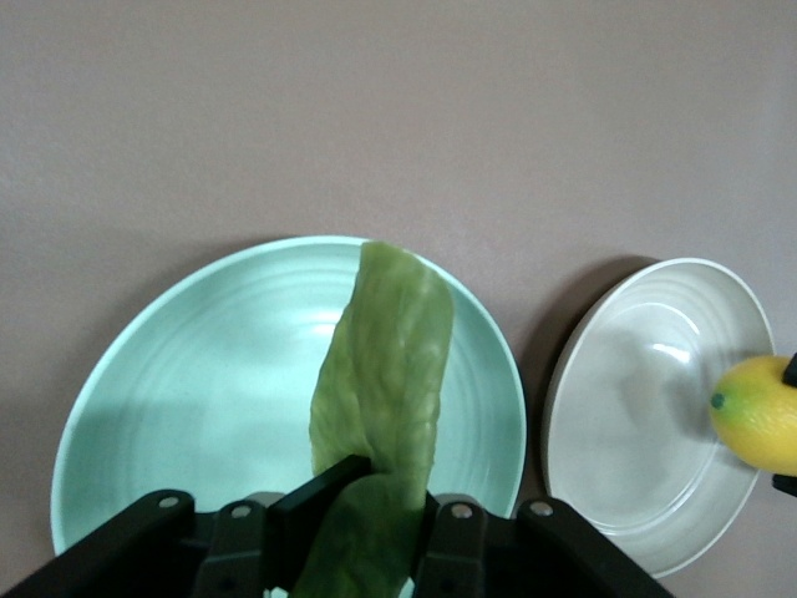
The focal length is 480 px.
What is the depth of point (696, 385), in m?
0.33
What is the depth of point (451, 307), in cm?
12.9
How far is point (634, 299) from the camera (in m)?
0.30
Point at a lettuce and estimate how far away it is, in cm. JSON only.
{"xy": [375, 410], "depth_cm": 12.6}
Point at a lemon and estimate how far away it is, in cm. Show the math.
Position in the image: (754, 408)
Endpoints: (753, 358), (753, 465)
Size in the image = 465 - 358 = 107 px
Physical size ~ 6.4 cm
Depth = focal length * physical size / size in the image = 480 * 6.4 / 107 = 28.7 cm
